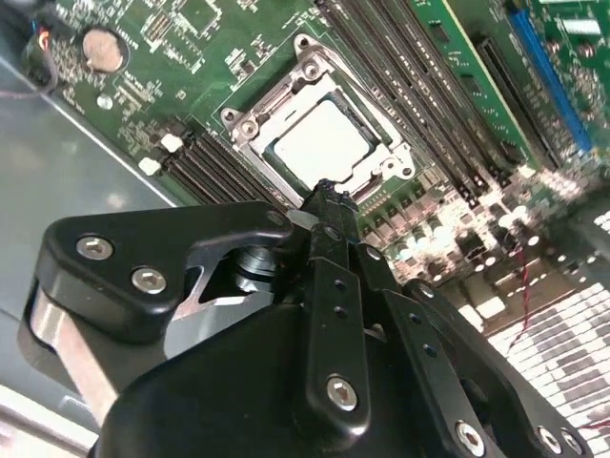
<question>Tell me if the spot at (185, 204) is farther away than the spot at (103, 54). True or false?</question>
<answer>true</answer>
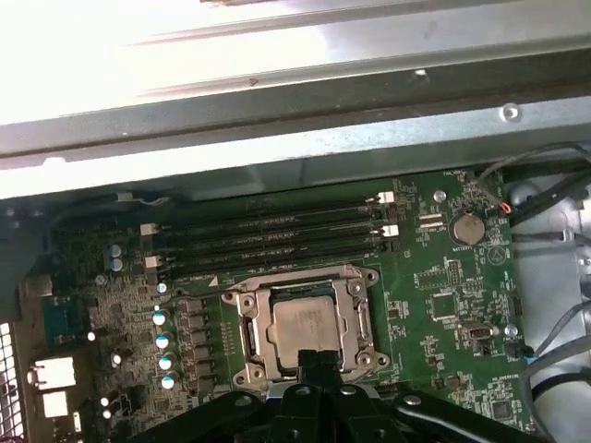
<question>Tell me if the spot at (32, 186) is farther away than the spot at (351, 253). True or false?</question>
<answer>false</answer>
